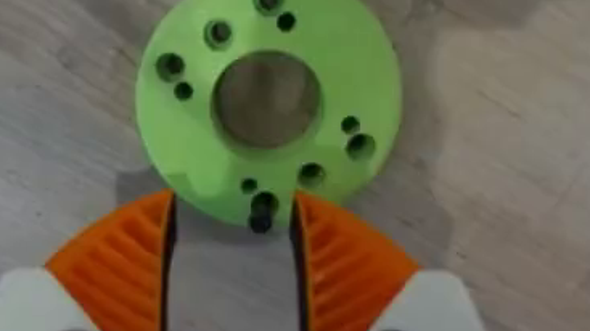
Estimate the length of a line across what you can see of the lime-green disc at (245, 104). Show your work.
Real span ≈ 8.7 cm
Endpoints: (148, 149), (388, 39)
Span in pixels = √((388 − 148)² + (149 − 39)²) = 264 px
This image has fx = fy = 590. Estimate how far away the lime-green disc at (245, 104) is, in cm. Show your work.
Distance from the camera = focal length × real span ÷ span in pixels = 590 × 8.7 ÷ 264 = 19.4 cm
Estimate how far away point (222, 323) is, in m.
0.250
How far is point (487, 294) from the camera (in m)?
0.236
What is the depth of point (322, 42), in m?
0.190
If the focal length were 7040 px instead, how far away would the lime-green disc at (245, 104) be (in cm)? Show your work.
Distance from the camera = focal length × real span ÷ span in pixels = 7040 × 8.7 ÷ 264 = 232.0 cm
